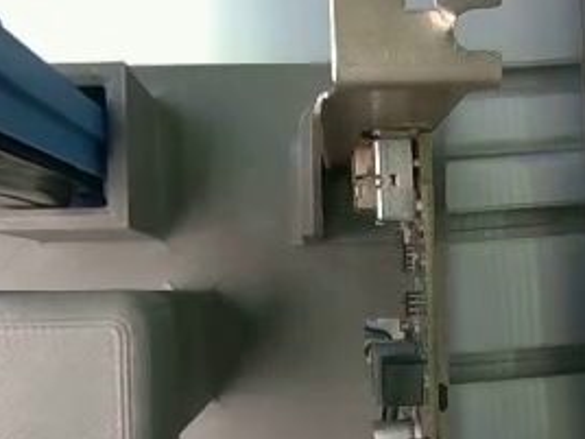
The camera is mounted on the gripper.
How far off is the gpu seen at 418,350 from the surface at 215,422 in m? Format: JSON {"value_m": 0.097}
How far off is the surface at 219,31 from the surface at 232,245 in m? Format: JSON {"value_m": 0.060}
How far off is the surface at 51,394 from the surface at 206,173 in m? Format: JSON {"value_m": 0.147}
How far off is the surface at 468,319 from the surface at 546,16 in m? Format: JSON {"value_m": 0.088}
